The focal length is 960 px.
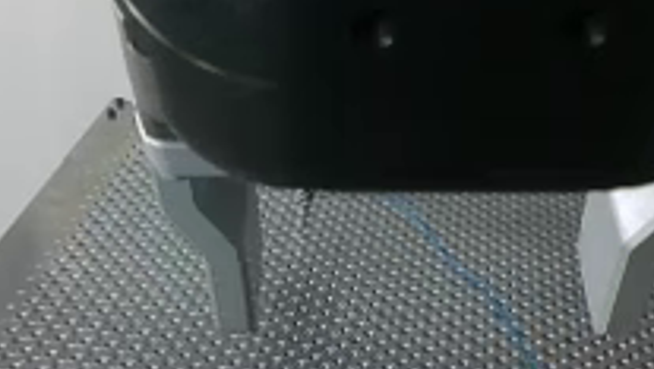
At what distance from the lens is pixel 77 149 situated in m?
1.024

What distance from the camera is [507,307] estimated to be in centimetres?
82.9

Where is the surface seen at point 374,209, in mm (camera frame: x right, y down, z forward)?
(47, 25, 958)

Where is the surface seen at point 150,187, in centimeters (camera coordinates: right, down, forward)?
(-17.6, 0.4, 96.6)

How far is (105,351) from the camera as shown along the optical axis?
748 millimetres

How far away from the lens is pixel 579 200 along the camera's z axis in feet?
3.278

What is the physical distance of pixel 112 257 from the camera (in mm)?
858

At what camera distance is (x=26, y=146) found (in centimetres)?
177.5

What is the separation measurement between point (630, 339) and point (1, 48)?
125.2 cm

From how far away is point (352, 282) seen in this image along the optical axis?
849 mm

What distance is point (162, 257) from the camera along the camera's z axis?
86.3 centimetres

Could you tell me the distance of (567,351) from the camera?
0.781 m

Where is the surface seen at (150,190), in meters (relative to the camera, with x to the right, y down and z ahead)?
(-0.176, 0.007, 0.962)
